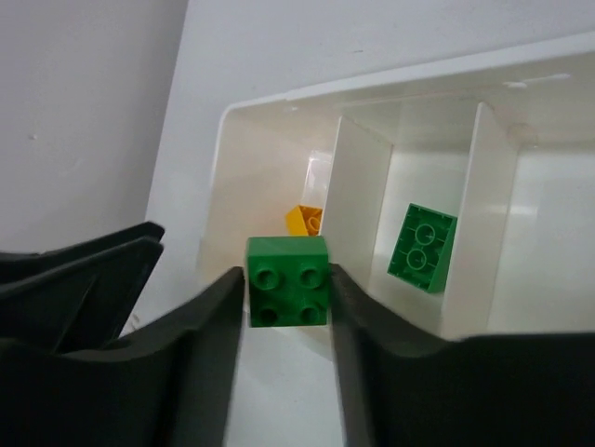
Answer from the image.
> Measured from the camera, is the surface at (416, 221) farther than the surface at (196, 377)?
Yes
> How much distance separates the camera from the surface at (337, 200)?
9.2 in
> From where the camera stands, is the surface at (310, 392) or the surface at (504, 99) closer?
The surface at (504, 99)
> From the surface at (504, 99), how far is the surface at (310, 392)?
10.3 in
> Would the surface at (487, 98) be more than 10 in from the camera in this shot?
No
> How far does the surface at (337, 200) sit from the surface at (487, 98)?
4.0 in
